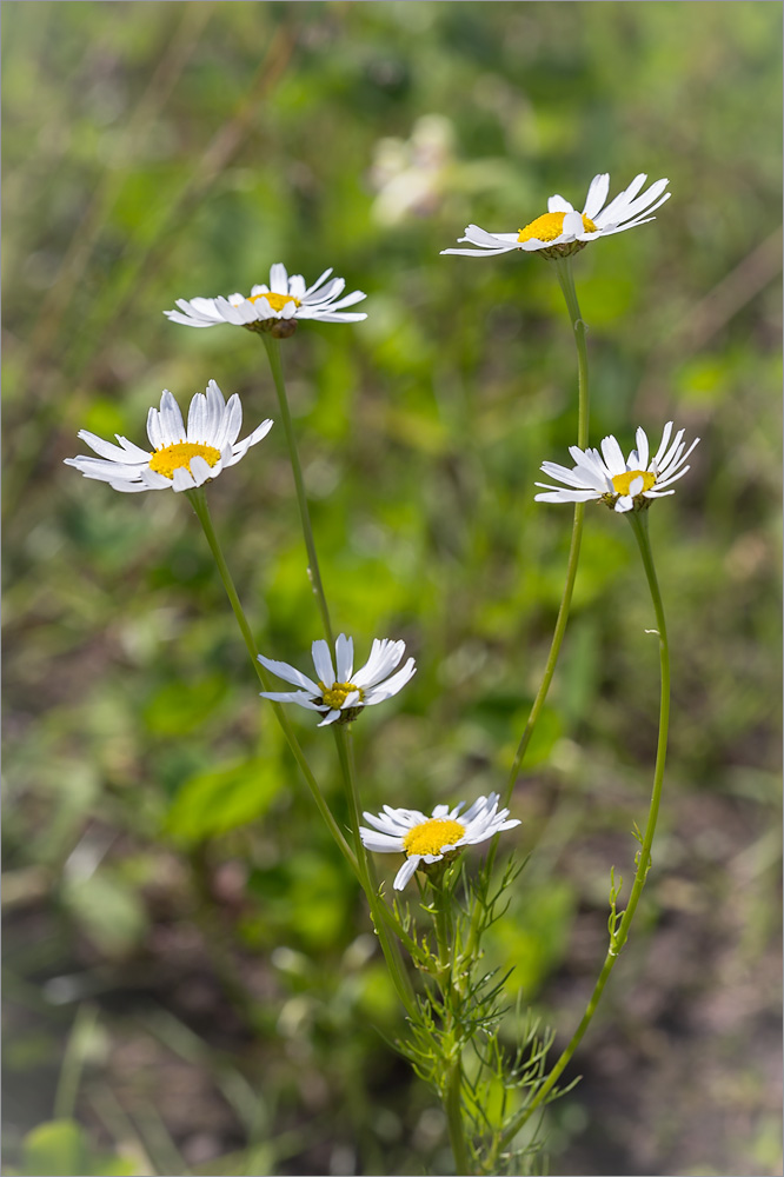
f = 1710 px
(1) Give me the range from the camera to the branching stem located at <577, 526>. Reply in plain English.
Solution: Roughly 28.0 cm.
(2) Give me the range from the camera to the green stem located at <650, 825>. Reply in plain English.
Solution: Roughly 28.2 cm.
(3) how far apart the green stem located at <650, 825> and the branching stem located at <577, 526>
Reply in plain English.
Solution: 5.1 cm
